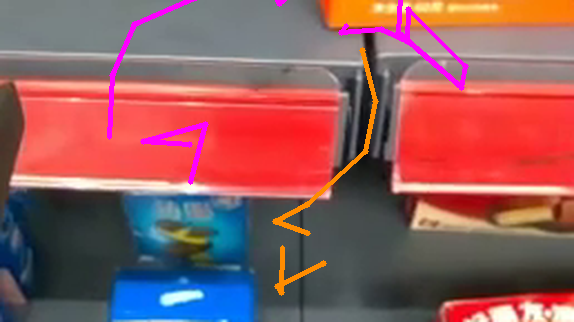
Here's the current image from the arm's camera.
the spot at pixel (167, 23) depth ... 24.4 centimeters
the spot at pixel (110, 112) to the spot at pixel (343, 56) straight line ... 7.8 centimeters
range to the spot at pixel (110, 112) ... 23.3 centimeters
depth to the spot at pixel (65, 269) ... 62.9 centimeters
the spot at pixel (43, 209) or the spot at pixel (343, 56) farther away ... The spot at pixel (43, 209)
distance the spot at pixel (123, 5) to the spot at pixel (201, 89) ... 4.7 centimeters
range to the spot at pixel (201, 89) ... 23.1 centimeters
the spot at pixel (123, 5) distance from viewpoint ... 24.8 centimeters
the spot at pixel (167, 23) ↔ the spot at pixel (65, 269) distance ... 43.8 centimeters
